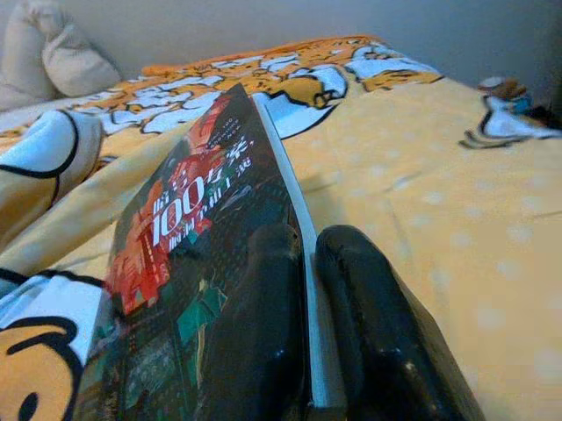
Guess how far pixel <265, 67> is from the lens. No need to be exact. Reply in plain English.
Depth: 35 inches.
Guess how far pixel <179, 236> is from the lens. No need to be exact. Reply in plain English.
Depth: 7 inches.
Guess how far the book at <194, 220> is from the lens. No need to be exact. Reply in plain English.
Depth: 7 inches.
Guess how far pixel <493, 324> is from the lens. No need to be exact. Reply in plain English.
Depth: 6 inches.
